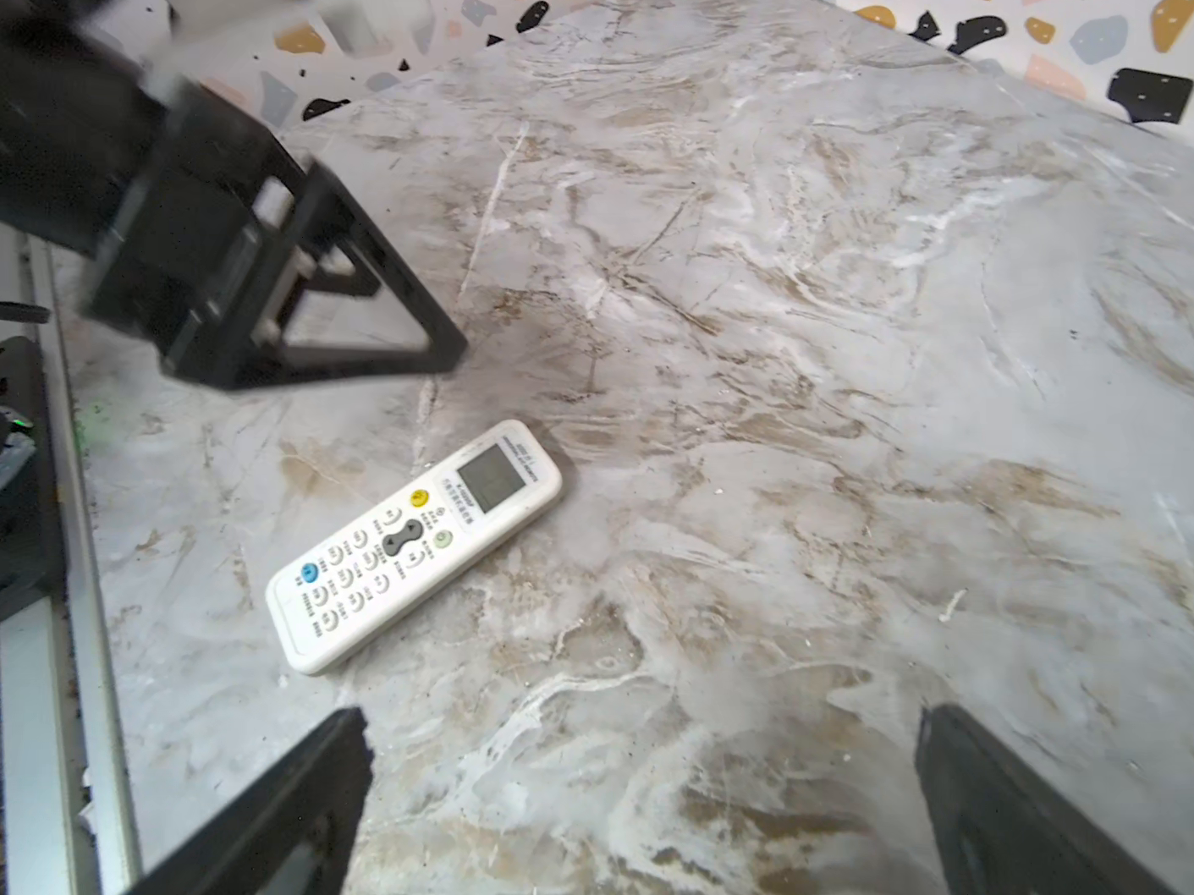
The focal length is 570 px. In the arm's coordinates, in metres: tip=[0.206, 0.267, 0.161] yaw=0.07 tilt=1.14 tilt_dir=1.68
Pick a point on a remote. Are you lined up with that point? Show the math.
Remote: at (369, 573)
Going straight down, the gripper lands at: (671, 824)
Error right in the image ≈ -0.130 m
Error up in the image ≈ 0.086 m
Image right, in the arm's axes = (cos(yaw), sin(yaw)) = (cos(0.07), sin(0.07)) = (0.998, 0.070)
Image up, in the arm's axes = (-sin(yaw), cos(yaw)) = (-0.070, 0.998)
Move = error right × image right + error up × image up = -0.130 × (0.998, 0.070) + 0.086 × (-0.070, 0.998) = (-0.136, 0.077) m
New position = tip + move = (0.206, 0.267) + (-0.136, 0.077) = (0.070, 0.344) m
Distance to move = √((-0.136)² + 0.077²) = 0.156 m
Lined up (within 0.02 m)? 0.156 ≥ 0.02, so no
